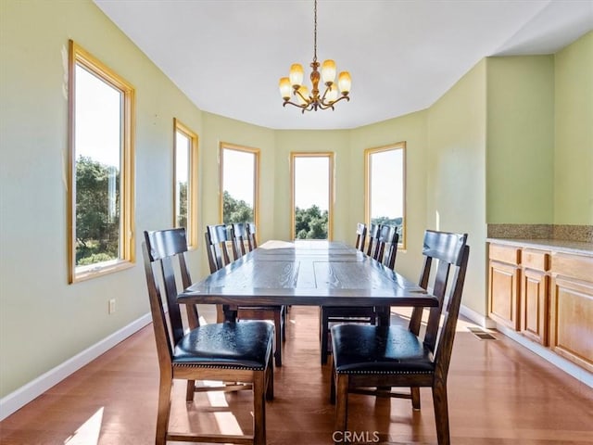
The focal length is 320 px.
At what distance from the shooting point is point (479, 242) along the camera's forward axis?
3.30 meters

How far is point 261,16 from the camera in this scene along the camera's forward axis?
2553 mm

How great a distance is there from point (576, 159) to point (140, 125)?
4.09m

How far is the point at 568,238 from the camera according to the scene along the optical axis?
2.94 metres

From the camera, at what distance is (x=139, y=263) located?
3.09 m

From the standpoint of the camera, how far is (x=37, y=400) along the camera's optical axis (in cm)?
188

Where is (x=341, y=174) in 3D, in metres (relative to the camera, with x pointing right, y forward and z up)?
(0.79, 5.59, 0.84)

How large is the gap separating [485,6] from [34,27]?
3089mm

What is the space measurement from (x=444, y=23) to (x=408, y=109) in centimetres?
209

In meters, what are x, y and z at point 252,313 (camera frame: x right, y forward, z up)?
(-0.31, 2.22, -0.64)

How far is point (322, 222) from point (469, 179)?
2.64m

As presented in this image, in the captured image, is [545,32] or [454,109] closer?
[545,32]

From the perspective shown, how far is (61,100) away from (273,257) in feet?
5.91

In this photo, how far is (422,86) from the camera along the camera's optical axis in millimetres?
3879

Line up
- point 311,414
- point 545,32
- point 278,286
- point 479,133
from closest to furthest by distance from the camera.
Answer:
point 278,286 → point 311,414 → point 545,32 → point 479,133

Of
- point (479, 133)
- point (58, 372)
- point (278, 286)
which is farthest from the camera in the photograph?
point (479, 133)

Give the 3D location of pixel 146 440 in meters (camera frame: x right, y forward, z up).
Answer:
(-0.73, 1.55, -1.07)

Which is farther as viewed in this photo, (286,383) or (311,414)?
(286,383)

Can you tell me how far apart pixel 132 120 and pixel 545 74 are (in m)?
4.02

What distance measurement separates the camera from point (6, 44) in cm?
174

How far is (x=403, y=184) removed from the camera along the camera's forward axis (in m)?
5.03

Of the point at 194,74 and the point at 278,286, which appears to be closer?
the point at 278,286

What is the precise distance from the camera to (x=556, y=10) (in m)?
2.44
